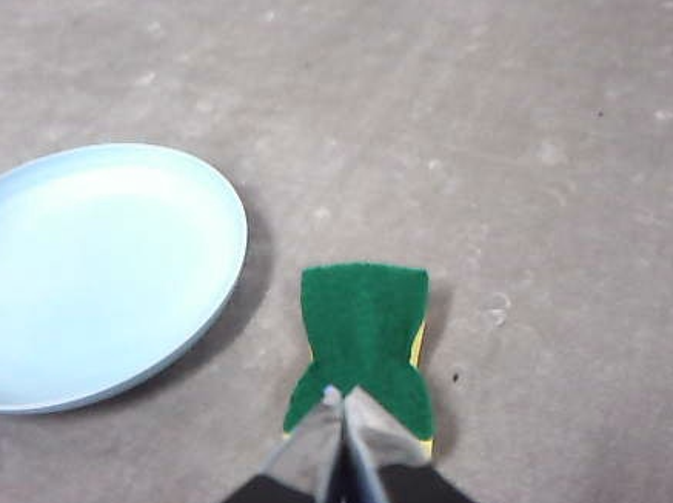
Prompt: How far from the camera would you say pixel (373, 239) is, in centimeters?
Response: 42.3

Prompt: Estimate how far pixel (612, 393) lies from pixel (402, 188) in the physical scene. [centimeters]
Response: 18.4

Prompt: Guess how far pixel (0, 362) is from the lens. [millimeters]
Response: 376

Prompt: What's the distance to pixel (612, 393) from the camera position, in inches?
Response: 13.3

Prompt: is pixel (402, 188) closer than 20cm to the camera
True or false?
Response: False.

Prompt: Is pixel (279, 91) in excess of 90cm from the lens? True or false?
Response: False.

